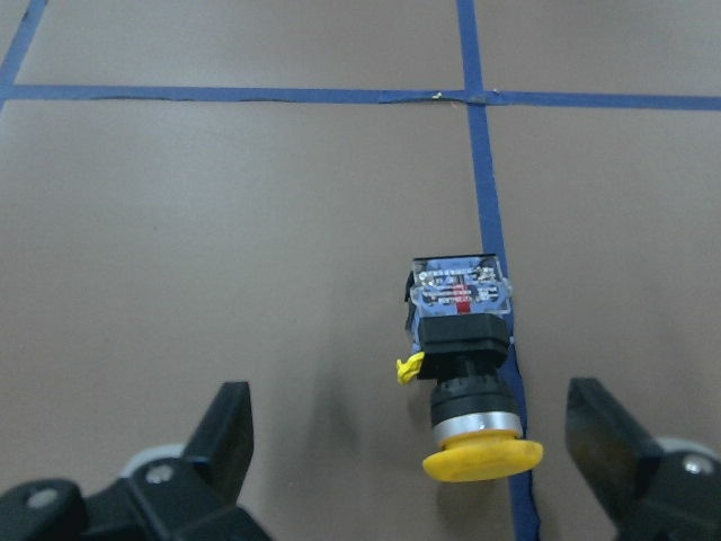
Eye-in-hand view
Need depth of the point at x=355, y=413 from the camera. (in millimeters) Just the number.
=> 195
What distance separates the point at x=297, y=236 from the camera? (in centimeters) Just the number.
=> 23.0
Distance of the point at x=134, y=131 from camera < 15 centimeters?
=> No.
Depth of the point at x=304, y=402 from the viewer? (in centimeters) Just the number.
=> 19.6
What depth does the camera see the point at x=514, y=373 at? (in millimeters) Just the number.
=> 205
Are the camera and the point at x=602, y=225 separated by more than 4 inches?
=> Yes.
